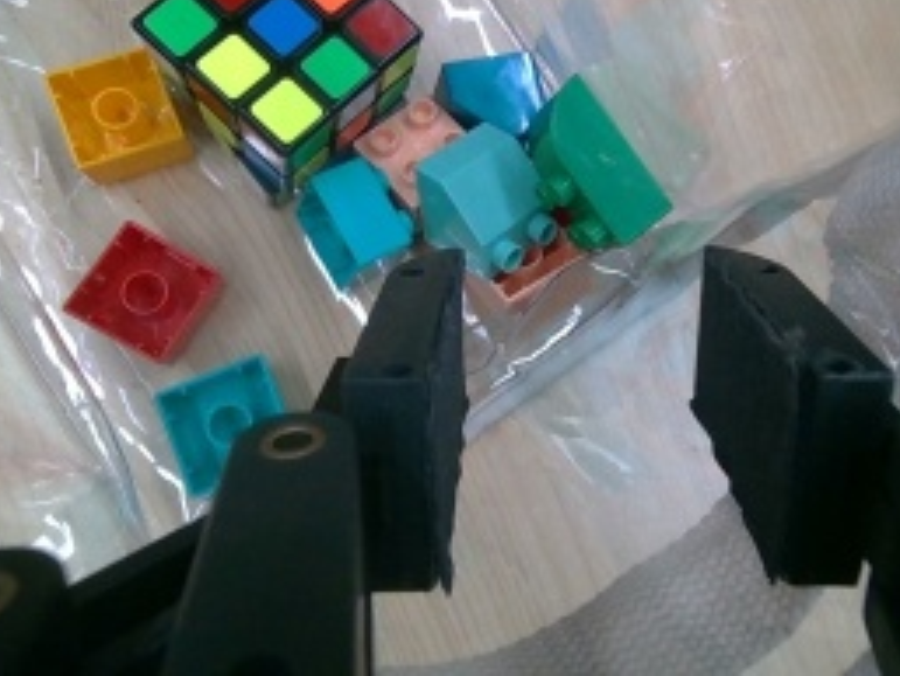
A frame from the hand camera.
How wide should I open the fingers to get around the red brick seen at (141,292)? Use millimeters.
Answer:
About 34mm.
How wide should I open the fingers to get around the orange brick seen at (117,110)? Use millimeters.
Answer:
About 32mm.
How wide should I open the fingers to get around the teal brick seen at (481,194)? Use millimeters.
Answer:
About 40mm.
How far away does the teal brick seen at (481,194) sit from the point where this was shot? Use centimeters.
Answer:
It's roughly 23.0cm from the lens.
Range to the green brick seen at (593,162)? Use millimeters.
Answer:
222mm from the camera.
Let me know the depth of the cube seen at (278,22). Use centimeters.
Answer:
20.9cm or so.
